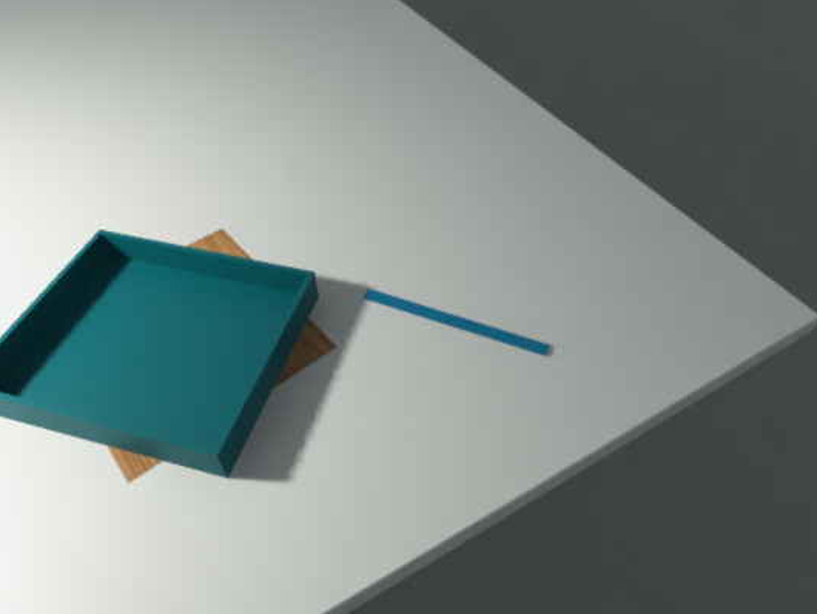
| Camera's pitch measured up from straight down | 41 deg |
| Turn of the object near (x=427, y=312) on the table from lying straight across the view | 23 deg |
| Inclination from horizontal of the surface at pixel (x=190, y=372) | 0 deg |
